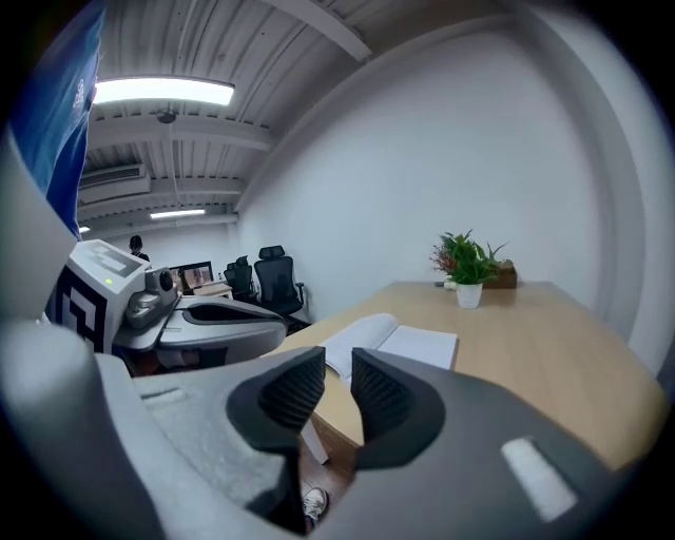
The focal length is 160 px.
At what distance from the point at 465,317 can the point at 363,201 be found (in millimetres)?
1101

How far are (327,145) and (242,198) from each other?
2915 millimetres

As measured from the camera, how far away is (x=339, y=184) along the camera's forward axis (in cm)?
137.5

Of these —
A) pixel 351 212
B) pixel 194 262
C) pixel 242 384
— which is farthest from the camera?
pixel 194 262

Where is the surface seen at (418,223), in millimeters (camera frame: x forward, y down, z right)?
(982, -310, 536)

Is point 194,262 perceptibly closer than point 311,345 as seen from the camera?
No

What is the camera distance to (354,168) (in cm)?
122.4

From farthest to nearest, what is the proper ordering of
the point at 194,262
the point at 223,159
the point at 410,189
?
the point at 194,262 → the point at 223,159 → the point at 410,189

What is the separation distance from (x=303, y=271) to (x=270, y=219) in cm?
117.5

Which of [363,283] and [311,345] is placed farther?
[363,283]

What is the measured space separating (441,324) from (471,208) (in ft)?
2.478

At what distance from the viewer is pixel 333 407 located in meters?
0.232

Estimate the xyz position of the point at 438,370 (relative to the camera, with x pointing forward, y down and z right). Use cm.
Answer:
(6.8, 5.5, 5.3)

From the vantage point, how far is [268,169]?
231.5 centimetres

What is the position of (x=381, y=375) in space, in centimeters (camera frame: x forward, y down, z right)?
(7.3, 5.6, 2.2)

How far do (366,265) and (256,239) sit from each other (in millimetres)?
2671

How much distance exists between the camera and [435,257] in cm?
94.3

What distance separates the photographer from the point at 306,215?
70.27 inches

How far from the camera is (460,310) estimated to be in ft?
1.646

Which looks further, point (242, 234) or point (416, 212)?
point (242, 234)

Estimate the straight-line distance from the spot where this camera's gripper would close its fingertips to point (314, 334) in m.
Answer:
0.458

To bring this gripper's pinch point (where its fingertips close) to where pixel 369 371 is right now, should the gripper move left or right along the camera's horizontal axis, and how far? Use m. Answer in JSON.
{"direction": "right", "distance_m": 0.025}

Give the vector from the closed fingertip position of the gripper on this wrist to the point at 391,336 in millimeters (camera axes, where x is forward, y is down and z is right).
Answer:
(310, 140, 158)

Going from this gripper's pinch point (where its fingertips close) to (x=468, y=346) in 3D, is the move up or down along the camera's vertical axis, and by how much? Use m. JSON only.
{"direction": "down", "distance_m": 0.142}

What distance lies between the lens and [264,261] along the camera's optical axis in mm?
2059

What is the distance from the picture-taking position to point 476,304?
1.579ft

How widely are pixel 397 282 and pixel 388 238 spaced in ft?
1.085
